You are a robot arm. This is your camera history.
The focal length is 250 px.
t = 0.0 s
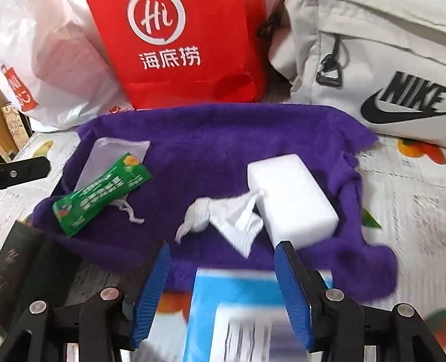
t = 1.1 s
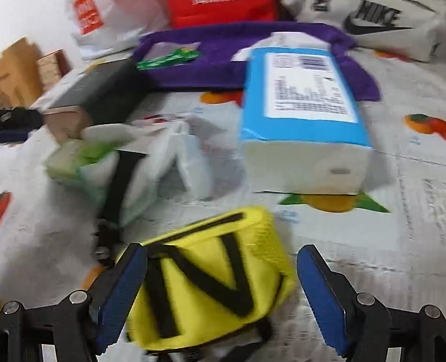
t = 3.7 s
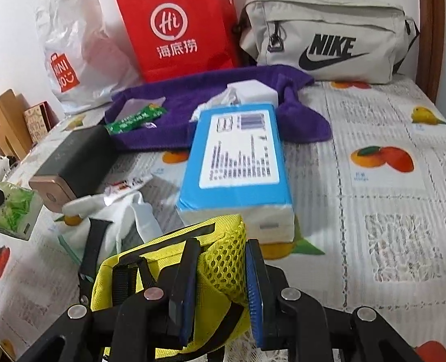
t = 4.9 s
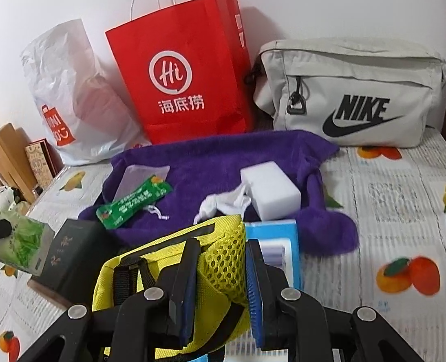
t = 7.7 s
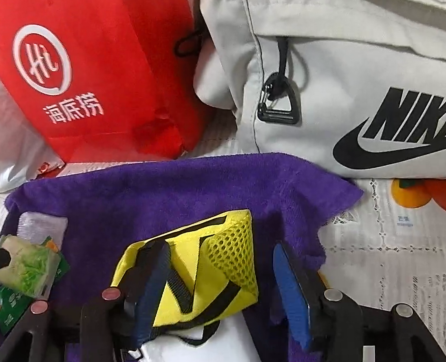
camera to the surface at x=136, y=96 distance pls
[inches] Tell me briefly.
I'd estimate 7.8 inches.
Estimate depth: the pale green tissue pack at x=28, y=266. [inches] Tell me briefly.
It's about 7.0 inches away.
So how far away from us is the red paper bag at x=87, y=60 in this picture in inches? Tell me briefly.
6.8 inches.
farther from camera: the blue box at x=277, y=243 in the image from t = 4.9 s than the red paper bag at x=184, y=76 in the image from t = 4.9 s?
no
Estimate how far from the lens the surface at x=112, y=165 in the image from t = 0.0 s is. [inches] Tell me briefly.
It's about 11.9 inches away.
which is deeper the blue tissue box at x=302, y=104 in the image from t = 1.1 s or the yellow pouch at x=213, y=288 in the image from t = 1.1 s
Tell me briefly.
The blue tissue box is further.
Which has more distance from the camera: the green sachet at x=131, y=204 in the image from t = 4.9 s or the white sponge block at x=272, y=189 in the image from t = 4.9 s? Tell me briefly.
Farther: the green sachet
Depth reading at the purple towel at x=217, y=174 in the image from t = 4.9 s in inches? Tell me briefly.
I'd estimate 15.9 inches.
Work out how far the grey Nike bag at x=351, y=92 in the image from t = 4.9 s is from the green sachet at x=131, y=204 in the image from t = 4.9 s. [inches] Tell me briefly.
It's about 15.1 inches.
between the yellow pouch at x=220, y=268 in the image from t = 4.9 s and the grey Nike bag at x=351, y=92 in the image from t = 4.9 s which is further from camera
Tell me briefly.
My answer is the grey Nike bag.
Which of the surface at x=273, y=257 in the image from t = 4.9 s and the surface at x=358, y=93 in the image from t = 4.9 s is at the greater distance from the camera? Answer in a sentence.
The surface at x=358, y=93 in the image from t = 4.9 s is the more distant one.
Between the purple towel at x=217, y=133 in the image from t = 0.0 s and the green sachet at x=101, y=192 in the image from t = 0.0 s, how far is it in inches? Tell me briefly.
I get 6.3 inches.
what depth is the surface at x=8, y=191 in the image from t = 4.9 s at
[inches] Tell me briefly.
That's 37.5 inches.
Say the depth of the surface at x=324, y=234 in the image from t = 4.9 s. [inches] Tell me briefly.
Looks like 9.8 inches.
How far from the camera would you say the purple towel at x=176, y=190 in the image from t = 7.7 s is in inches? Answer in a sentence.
The purple towel at x=176, y=190 in the image from t = 7.7 s sits about 8.7 inches away.
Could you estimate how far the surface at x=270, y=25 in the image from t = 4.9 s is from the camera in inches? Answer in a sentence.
The camera is 16.7 inches from the surface at x=270, y=25 in the image from t = 4.9 s.
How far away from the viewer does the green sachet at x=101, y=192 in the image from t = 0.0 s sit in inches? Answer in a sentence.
The camera is 10.5 inches from the green sachet at x=101, y=192 in the image from t = 0.0 s.
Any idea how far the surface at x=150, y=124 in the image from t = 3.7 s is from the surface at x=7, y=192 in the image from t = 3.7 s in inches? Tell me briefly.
It's about 10.3 inches.
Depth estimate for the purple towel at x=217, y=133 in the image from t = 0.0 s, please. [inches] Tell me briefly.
It's 12.4 inches away.
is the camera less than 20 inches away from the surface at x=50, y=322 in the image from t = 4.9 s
yes
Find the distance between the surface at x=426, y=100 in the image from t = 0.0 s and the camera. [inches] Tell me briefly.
I'd estimate 8.3 inches.
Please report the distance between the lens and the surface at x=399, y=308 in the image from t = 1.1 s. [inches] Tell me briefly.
That's 4.6 inches.
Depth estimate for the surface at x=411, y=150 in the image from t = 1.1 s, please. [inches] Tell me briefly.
It's 7.8 inches away.
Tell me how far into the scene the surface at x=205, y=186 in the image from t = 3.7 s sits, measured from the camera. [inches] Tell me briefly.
I'd estimate 7.8 inches.
